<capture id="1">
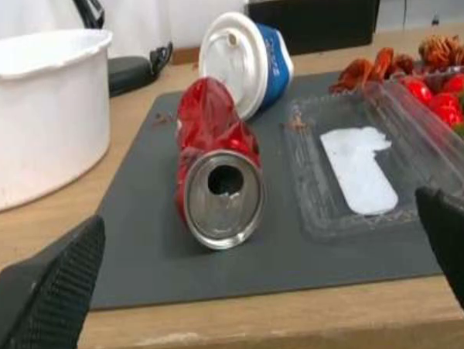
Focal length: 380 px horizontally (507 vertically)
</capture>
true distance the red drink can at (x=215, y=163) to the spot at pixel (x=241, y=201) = 1 inch
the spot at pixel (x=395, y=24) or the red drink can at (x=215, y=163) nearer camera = the red drink can at (x=215, y=163)
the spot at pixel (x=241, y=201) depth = 10 inches
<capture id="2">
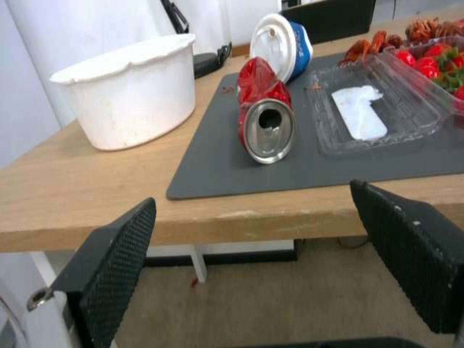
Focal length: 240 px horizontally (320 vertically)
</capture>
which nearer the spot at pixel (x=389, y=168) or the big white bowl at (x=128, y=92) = the spot at pixel (x=389, y=168)
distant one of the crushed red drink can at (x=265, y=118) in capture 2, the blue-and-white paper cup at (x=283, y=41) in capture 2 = the blue-and-white paper cup
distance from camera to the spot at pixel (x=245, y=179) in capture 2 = 10 inches
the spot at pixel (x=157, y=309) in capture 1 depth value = 9 inches
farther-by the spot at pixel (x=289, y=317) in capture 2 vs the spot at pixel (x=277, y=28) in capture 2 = 22 inches
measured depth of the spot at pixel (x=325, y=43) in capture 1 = 27 inches
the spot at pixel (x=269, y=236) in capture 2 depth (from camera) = 9 inches
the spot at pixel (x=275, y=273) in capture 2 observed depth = 43 inches
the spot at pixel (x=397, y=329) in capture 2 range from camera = 33 inches
